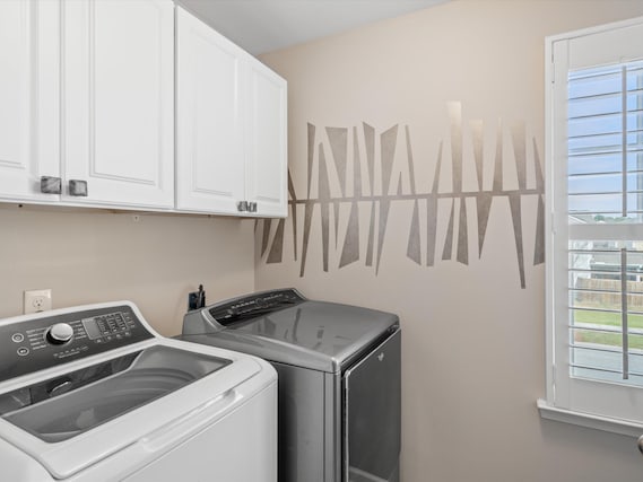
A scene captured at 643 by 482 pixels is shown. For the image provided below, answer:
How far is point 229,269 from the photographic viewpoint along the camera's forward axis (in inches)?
86.9

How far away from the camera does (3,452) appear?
0.72 metres

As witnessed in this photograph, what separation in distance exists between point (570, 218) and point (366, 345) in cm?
101

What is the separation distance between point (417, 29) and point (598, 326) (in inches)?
62.9

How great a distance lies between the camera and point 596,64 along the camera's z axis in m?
1.52

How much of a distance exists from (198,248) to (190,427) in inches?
48.9

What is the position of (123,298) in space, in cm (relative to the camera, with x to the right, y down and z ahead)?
(-85, 25, 163)

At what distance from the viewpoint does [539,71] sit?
1650mm

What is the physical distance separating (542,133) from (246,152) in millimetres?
1316

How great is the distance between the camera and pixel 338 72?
6.98ft

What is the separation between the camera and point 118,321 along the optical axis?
1.40 metres

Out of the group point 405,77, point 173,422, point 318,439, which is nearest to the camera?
point 173,422

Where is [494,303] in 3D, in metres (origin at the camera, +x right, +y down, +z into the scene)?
(0.80, 0.29, 1.75)

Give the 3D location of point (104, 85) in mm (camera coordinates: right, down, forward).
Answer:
(-656, -472, 1152)

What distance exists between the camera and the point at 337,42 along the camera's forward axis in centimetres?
213

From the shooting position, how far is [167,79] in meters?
1.36

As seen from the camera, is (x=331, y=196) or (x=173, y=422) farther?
(x=331, y=196)

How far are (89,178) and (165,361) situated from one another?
0.63 meters

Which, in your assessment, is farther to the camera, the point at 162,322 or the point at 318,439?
the point at 162,322

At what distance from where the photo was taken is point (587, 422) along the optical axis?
154 cm

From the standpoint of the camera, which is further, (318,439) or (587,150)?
(587,150)

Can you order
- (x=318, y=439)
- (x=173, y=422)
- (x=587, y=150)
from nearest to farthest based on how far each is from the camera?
(x=173, y=422) → (x=318, y=439) → (x=587, y=150)

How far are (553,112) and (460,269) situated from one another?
784 millimetres
